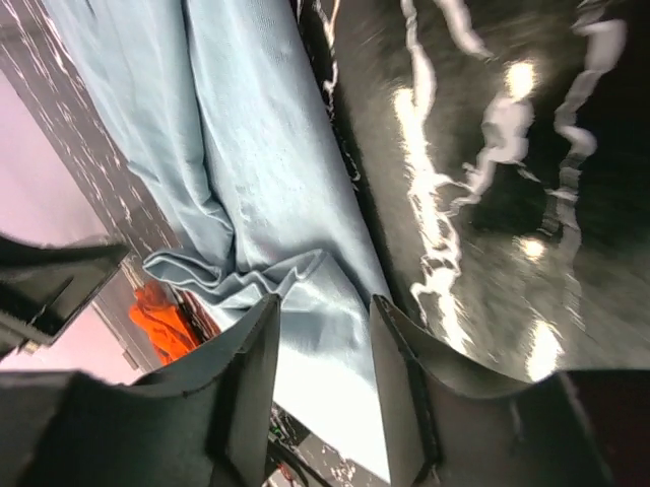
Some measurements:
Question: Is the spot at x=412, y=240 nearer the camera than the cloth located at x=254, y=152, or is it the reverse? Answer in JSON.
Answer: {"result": "spot at x=412, y=240"}

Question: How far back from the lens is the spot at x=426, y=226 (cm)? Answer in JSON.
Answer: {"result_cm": 15.5}

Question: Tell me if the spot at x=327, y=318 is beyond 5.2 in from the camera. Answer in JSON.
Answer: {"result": true}

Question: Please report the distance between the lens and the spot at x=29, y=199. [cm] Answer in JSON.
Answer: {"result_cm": 67.7}

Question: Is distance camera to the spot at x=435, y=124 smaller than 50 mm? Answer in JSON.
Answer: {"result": false}

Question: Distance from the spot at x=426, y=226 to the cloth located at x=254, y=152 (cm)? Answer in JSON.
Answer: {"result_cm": 9.8}

